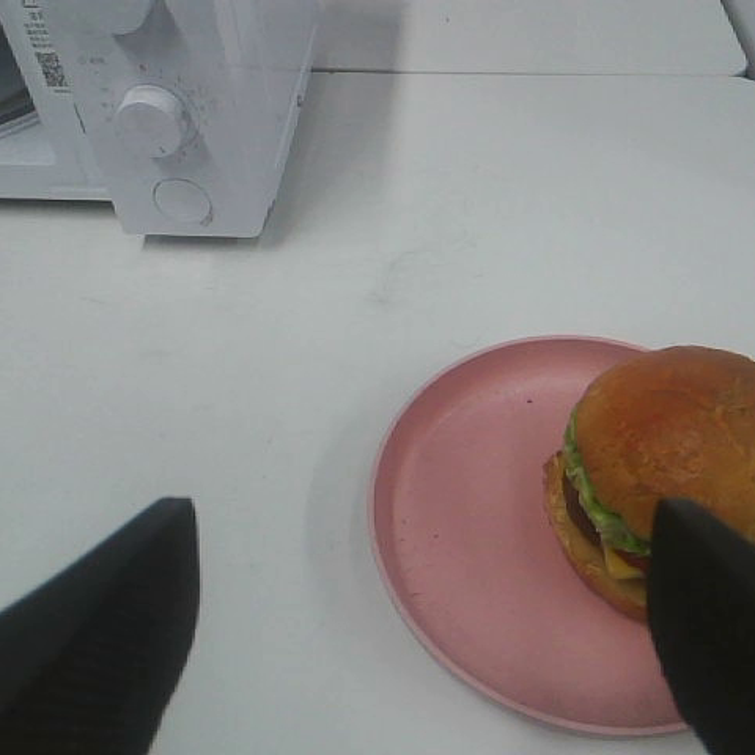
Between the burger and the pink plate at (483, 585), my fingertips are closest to the burger.
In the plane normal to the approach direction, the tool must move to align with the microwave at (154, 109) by fourteen centimetres to the left and four centimetres up.
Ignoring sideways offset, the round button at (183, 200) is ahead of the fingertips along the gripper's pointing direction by forty-one centimetres.
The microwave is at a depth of forty-four centimetres.
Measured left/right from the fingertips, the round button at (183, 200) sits fifteen centimetres to the left.
